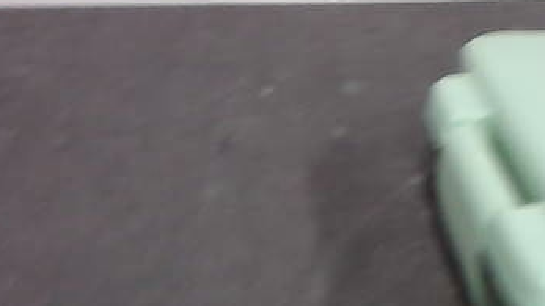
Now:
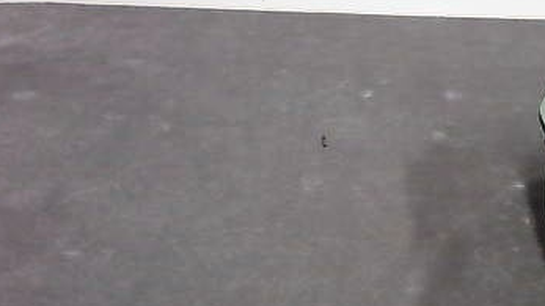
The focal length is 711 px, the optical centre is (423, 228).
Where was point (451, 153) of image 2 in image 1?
[352, 150]
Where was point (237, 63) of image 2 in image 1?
[132, 65]
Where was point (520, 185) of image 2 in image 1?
[418, 180]
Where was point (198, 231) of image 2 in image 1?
[101, 249]
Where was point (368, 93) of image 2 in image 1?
[267, 90]
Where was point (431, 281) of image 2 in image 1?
[334, 283]
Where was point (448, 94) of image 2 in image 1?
[346, 87]
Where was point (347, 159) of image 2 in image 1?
[249, 163]
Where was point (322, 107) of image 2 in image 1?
[222, 109]
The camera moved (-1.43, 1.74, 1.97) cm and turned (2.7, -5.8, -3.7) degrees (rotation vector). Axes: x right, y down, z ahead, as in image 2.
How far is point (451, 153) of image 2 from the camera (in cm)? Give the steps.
In image 1: (352, 150)
Lens distortion: small
With the camera's turn undone = (352, 150) rotated by (-2.7, 5.8, 3.7) degrees = (428, 182)
Disparity in y = 182 - 153 = 29 px
Pixels from centre = 182 - 228 = -46 px
Depth = (focal length · move down - pixels from centre · move ahead) / disparity = (711 · 1.74 - (-46) · 1.97) / 29 = (1237.14 - (-90.62)) / 29 = 1327.76 / 29 = 45.8 cm
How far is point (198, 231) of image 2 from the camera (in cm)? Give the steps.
In image 1: (101, 249)
Lens distortion: small
With the camera's turn undone = (101, 249) rotated by (-2.7, 5.8, 3.7) degrees = (182, 263)
Disparity in y = 263 - 231 = 32 px
Pixels from centre = 263 - 228 = 35 px
Depth = (focal length · move down - pixels from centre · move ahead) / disparity = (711 · 1.74 - 35 · 1.97) / 32 = (1237.14 - 68.95) / 32 = 1168.19 / 32 = 36.5 cm
